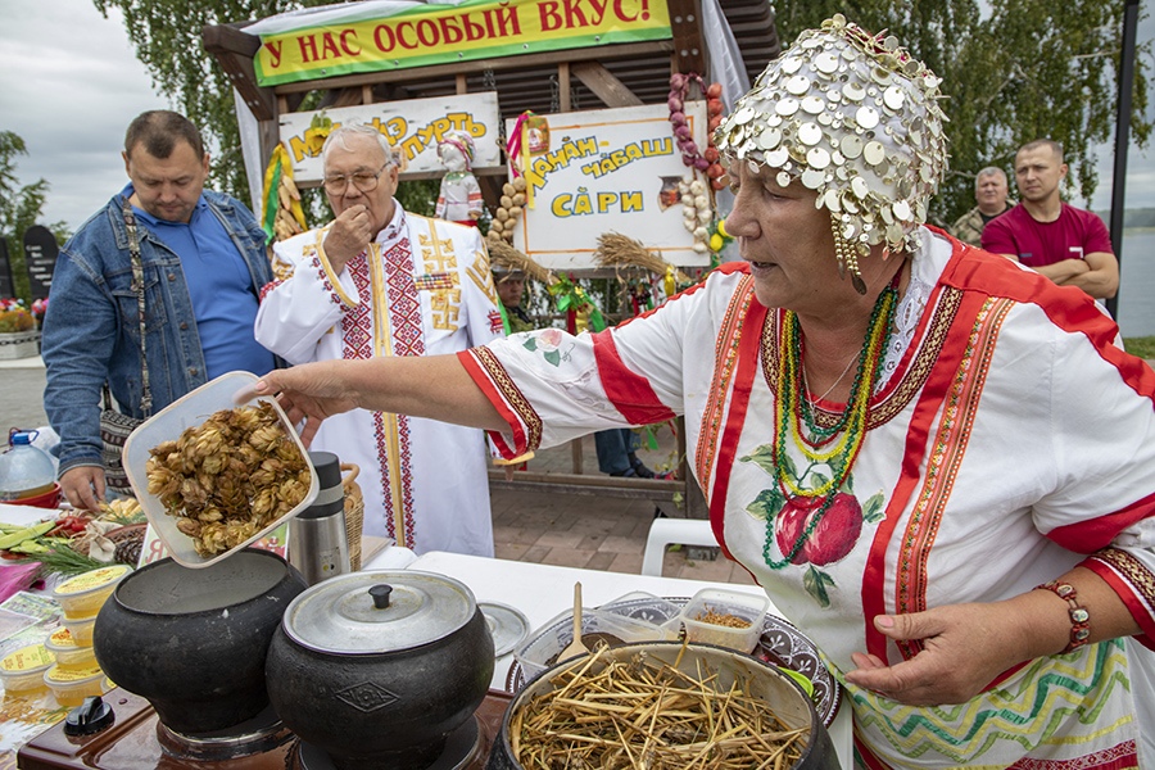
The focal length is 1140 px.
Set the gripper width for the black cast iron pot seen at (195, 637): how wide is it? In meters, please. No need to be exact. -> About 0.2 m.
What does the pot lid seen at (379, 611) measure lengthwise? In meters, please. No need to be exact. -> About 0.2 m.
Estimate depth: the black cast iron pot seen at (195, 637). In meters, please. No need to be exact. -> About 1.1 m.
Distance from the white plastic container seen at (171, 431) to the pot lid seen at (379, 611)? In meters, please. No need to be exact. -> About 0.4 m.
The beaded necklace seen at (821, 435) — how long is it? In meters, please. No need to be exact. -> About 0.4 m.
